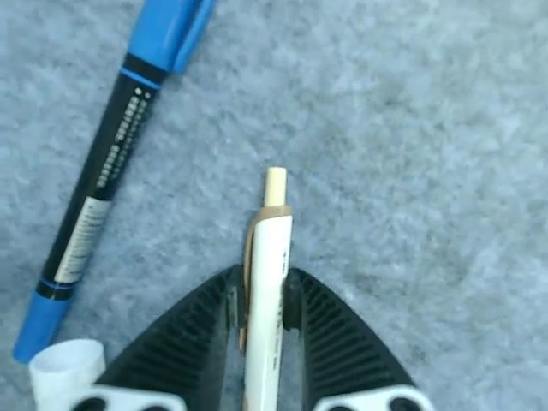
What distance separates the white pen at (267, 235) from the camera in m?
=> 0.113
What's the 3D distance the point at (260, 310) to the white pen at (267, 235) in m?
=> 0.022
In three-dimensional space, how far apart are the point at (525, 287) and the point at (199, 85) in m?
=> 0.115
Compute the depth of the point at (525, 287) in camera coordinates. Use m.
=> 0.119
